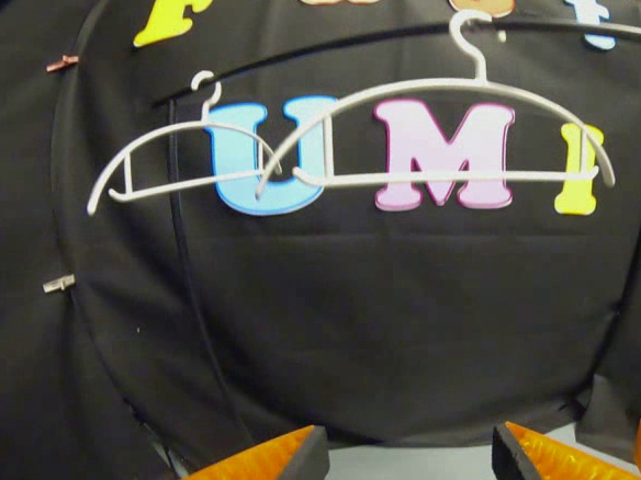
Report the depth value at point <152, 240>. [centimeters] Close to 86.2 cm.
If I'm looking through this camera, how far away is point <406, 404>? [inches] Approximately 37.8 in.
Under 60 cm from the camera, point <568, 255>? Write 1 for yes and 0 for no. 0
